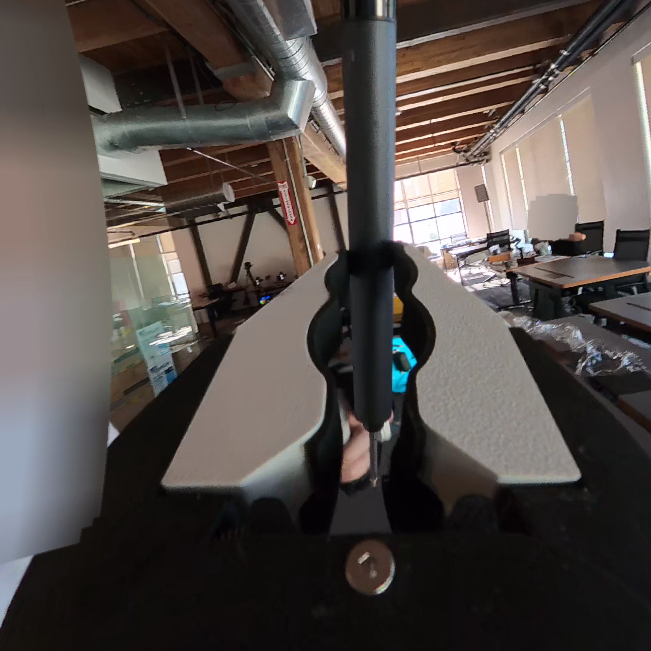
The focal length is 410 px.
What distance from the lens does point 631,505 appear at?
5.8cm

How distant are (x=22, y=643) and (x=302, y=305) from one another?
0.07 m

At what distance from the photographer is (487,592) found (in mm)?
49

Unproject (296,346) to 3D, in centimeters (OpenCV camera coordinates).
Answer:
(-0.5, 0.4, 9.3)

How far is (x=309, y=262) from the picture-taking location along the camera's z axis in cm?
429.5

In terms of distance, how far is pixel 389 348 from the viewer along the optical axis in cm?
15.3

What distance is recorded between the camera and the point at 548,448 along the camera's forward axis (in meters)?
0.07

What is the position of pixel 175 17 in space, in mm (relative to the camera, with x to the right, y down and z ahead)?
(-855, -1814, 2311)

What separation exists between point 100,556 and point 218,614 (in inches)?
0.83

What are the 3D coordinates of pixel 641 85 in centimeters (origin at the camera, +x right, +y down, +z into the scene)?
(371.6, -283.9, 401.3)

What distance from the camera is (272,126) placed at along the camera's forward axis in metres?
3.26

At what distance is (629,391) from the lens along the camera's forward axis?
26.12 inches

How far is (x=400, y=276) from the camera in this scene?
0.391 feet

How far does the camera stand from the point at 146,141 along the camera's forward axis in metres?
3.48
